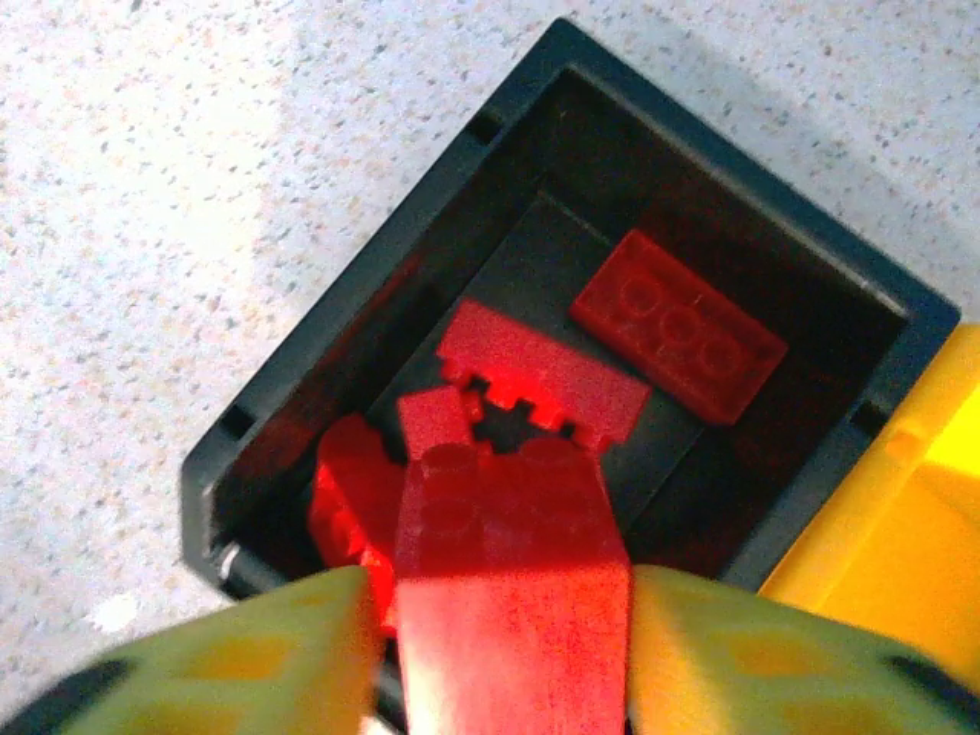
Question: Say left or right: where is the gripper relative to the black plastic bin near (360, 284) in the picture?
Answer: right

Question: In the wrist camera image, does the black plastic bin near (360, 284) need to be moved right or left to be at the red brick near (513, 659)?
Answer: right

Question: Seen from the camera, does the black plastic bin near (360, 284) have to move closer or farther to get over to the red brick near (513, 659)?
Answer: closer

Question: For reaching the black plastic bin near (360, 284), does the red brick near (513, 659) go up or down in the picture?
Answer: up

